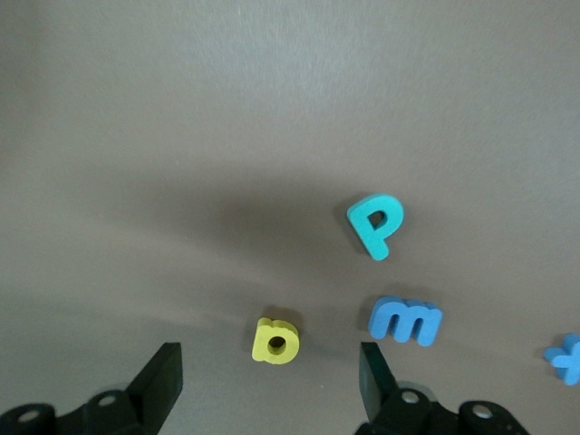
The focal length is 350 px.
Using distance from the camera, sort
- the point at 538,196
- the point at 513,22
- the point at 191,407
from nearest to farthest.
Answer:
the point at 513,22 < the point at 538,196 < the point at 191,407

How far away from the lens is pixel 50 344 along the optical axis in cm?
19.5

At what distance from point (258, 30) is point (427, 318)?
16.7 centimetres

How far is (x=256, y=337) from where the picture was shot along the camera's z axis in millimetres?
191

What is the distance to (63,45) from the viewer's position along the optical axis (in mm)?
155

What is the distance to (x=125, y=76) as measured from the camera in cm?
15.9

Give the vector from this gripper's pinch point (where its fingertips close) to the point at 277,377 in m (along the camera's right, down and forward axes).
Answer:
(0.002, 0.029, 0.041)

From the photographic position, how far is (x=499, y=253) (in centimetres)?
18.9

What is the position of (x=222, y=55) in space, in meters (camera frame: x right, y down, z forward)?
(-0.032, -0.075, 0.158)

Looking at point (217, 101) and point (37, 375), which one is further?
point (37, 375)

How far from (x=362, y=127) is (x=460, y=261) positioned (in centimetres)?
9.1

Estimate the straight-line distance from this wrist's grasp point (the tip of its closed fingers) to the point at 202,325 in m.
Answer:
0.05

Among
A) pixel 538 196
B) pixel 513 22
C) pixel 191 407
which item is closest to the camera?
pixel 513 22

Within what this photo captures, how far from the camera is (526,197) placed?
18.0cm

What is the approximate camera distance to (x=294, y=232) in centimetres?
18.2

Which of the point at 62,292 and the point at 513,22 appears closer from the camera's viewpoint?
the point at 513,22

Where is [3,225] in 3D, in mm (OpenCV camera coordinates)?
(-146, 2, 176)

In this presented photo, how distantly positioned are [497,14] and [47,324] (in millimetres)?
275

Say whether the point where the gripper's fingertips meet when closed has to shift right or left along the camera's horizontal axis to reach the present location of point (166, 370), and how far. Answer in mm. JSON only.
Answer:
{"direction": "left", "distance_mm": 39}

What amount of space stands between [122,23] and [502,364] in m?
0.27

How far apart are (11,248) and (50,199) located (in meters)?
0.04

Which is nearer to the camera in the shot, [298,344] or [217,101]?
[217,101]

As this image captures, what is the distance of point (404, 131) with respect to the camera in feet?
0.56

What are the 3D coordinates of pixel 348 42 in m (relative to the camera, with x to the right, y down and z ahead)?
(0.025, -0.081, 0.158)

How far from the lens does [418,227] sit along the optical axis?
183mm

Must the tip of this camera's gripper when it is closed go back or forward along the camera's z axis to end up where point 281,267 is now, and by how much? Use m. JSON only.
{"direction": "forward", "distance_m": 0.023}

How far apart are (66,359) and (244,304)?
108mm
